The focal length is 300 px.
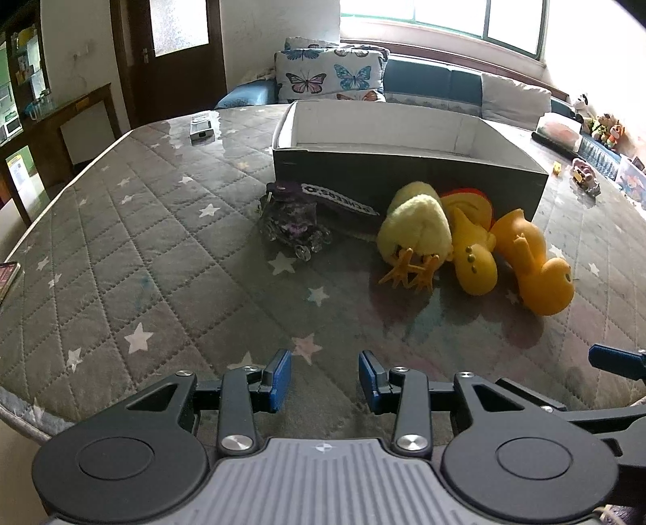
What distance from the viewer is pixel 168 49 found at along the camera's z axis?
159.3 cm

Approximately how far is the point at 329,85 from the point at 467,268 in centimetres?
159.4

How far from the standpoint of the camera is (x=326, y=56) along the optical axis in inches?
51.30

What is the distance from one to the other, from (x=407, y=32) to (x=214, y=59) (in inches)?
61.59

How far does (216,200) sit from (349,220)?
15.6 cm

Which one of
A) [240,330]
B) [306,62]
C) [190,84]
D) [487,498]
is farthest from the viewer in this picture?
[190,84]

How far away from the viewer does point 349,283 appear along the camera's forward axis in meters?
0.225

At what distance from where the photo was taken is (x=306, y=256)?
9.27 inches

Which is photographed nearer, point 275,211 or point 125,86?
point 275,211

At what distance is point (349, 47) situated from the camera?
4.440ft

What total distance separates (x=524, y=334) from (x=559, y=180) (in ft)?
1.327

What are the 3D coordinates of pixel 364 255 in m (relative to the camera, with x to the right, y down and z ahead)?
(0.033, -0.023, 0.246)

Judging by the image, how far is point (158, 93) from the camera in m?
1.760

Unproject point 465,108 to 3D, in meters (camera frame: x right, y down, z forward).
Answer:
(0.949, -1.182, 1.620)

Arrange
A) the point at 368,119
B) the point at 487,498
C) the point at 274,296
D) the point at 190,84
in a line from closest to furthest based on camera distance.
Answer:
the point at 487,498
the point at 274,296
the point at 368,119
the point at 190,84

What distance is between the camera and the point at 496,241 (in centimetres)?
22.2

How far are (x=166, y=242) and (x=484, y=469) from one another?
29.5 cm

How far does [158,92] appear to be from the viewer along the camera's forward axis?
1753 mm

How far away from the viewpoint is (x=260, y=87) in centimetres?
126.8

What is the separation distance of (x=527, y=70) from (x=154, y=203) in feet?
10.670

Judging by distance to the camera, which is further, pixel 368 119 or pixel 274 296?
pixel 368 119

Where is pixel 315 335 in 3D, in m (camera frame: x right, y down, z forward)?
(-0.007, 0.034, 0.195)

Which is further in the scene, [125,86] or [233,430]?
[125,86]
